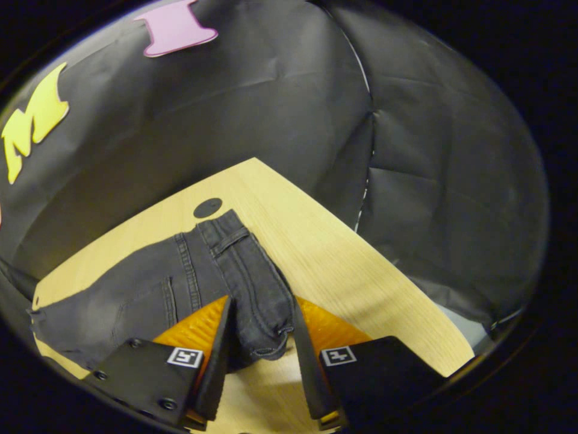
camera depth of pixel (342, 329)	8.9 cm.
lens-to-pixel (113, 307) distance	14.4 cm.
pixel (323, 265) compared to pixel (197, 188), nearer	Pixel (323, 265).
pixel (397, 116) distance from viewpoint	42.9 cm.
